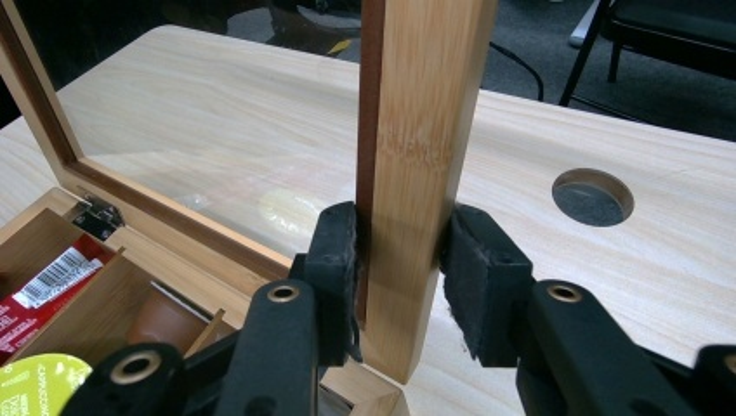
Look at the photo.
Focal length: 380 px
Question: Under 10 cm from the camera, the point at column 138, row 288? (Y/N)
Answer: N

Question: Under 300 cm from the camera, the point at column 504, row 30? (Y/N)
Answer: Y

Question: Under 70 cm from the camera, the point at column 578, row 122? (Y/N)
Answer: Y

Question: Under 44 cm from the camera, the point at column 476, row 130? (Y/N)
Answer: Y

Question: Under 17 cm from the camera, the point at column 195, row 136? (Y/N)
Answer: N

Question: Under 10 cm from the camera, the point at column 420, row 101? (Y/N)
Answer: Y

